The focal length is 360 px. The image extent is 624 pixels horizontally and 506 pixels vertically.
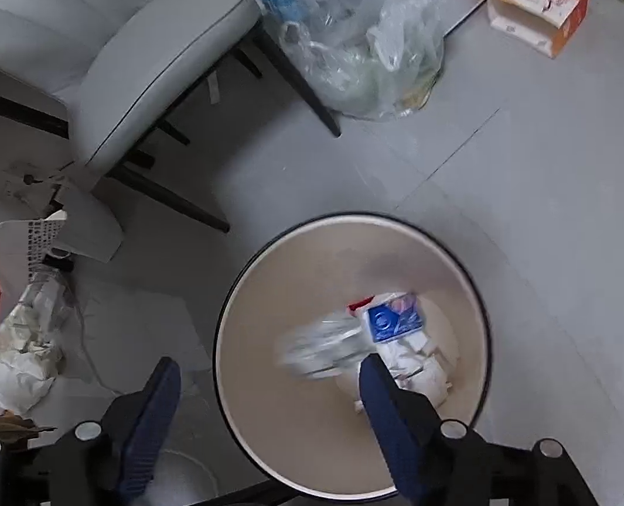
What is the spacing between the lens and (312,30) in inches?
26.38

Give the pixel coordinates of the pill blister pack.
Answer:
(320, 341)

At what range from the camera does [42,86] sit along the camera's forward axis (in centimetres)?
59.0

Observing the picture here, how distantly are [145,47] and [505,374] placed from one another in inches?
34.86

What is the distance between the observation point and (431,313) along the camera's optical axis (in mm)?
476

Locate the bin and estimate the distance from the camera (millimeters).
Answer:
(244,364), 343 millimeters

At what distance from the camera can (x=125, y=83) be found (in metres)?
0.519

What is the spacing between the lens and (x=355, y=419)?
44.2 cm

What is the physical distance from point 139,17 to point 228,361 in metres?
0.745

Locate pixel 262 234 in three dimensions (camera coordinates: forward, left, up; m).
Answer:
(0.859, 0.119, 0.044)

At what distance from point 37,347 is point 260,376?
4.242ft

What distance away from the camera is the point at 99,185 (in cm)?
121.4

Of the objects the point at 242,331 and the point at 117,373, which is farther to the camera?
the point at 117,373

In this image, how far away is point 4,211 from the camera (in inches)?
34.93

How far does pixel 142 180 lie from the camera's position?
641 millimetres

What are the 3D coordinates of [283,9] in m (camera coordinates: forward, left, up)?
(0.636, 0.043, 0.520)

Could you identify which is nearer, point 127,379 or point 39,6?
point 39,6

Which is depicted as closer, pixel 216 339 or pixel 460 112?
pixel 216 339

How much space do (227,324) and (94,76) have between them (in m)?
0.654
